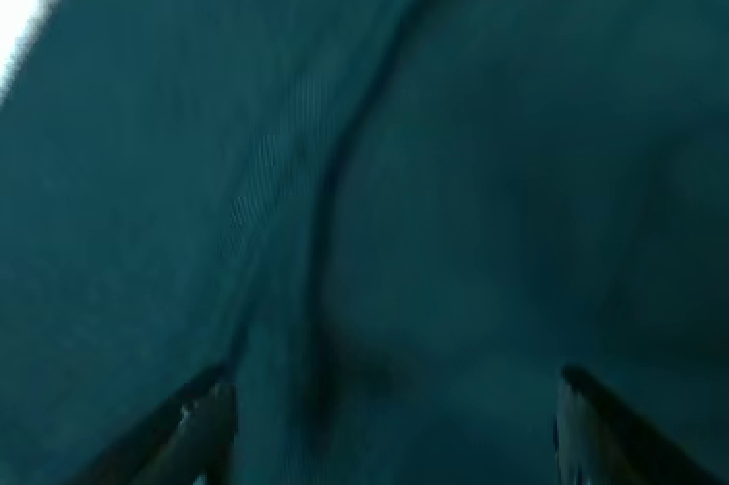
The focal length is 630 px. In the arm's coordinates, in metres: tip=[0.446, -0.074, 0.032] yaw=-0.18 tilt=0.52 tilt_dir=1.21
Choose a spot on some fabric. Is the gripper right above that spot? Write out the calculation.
Fabric: at (480, 113)
Spot straight below the gripper: (377, 340)
Error right in the image ≈ 0.022 m
Error up in the image ≈ 0.051 m
Image right, in the arm's axes = (cos(yaw), sin(yaw)) = (cos(-0.18), sin(-0.18)) = (0.984, -0.179)
Image up, in the arm's axes = (-sin(yaw), cos(yaw)) = (0.179, 0.984)
Move = error right · image right + error up · image up = 0.022 · (0.984, -0.179) + 0.051 · (0.179, 0.984) = (0.031, 0.046) m
New position = tip + move = (0.446, -0.074) + (0.031, 0.046) = (0.477, -0.028) m
Distance to move = √(0.031² + 0.046²) = 0.055 m
Lined up (within 0.02 m)? 0.055 ≥ 0.02, so no
